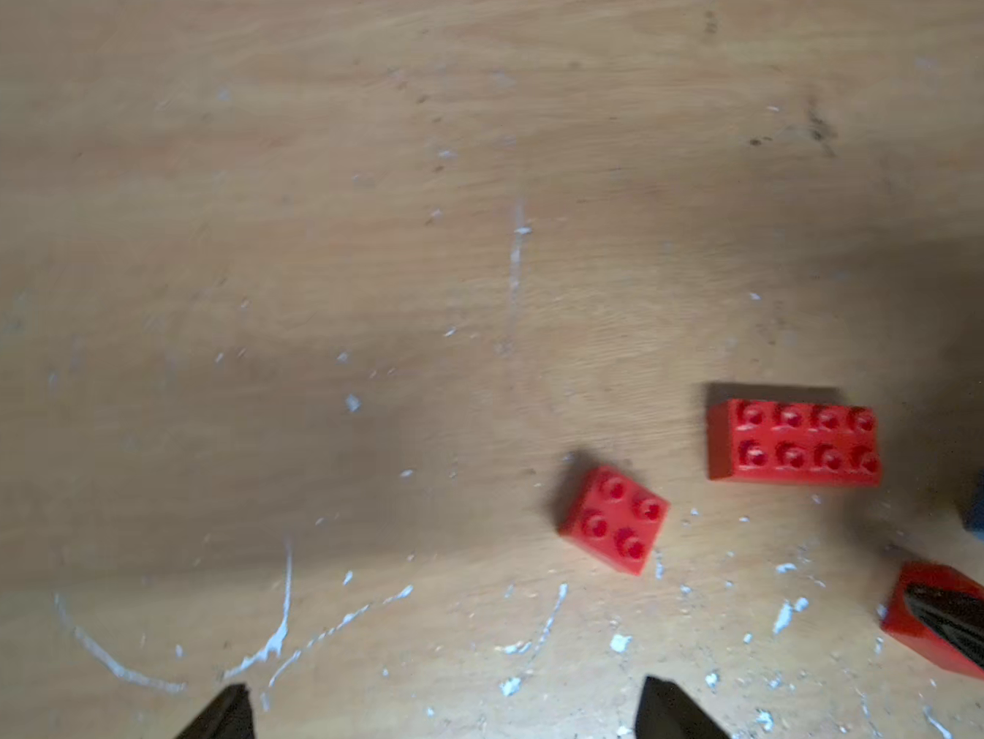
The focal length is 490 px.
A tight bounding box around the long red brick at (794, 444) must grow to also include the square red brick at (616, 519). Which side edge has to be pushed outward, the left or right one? left
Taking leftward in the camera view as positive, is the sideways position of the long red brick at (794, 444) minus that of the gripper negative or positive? negative
